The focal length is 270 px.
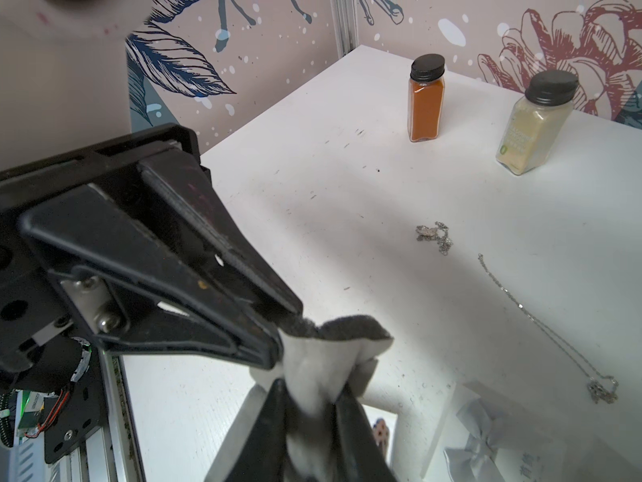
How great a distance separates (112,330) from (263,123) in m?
0.549

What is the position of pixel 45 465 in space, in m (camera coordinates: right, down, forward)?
(-0.318, 0.241, 0.300)

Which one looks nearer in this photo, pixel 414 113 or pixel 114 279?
pixel 114 279

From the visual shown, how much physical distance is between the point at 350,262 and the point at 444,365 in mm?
147

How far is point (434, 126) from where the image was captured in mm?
422

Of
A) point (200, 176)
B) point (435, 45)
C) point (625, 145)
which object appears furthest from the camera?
point (435, 45)

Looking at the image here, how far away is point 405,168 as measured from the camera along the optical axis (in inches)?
16.66

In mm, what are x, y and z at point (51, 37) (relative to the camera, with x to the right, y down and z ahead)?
(-70, -49, 67)

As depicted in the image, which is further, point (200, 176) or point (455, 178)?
point (455, 178)

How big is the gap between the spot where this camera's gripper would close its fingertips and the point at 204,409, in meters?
0.275

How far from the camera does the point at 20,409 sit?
327mm

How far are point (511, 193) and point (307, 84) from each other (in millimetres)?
475

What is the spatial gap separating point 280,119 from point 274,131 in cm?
3.8

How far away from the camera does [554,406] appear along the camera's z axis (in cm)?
24.4

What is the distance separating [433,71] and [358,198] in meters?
0.181

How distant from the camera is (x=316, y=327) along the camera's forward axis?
8.2cm

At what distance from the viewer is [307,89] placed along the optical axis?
61.2 centimetres

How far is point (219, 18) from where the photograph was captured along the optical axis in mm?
514

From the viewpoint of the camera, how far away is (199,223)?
0.313 ft

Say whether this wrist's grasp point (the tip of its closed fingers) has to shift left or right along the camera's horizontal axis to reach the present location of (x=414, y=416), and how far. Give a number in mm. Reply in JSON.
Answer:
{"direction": "right", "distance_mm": 91}

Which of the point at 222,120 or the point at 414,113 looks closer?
the point at 414,113

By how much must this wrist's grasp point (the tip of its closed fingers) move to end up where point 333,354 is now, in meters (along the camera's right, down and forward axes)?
(0.007, -0.019, -0.017)

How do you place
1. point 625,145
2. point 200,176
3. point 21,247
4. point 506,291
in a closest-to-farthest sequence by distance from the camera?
point 21,247, point 200,176, point 506,291, point 625,145

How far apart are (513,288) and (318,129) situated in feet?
1.298

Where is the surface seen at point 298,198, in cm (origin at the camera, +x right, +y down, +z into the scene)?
(-3.7, -6.4, 43.9)

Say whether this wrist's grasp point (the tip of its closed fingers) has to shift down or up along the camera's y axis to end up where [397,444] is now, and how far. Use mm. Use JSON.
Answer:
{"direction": "down", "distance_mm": 123}

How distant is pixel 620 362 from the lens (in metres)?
0.251
